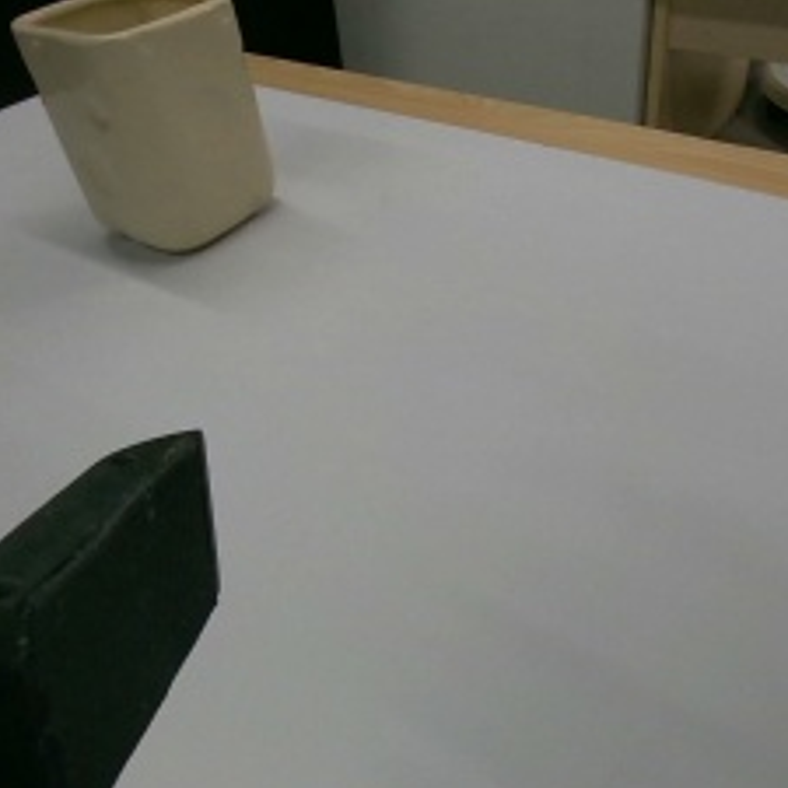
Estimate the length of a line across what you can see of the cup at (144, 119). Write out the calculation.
Actual span ≈ 9.1 cm
Edges: (65, 143), (250, 88)
Span in pixels = √((250 - 65)² + (143 - 88)²) = 193 px
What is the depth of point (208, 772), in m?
0.196
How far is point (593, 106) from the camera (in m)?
1.544
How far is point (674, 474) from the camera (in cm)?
26.1
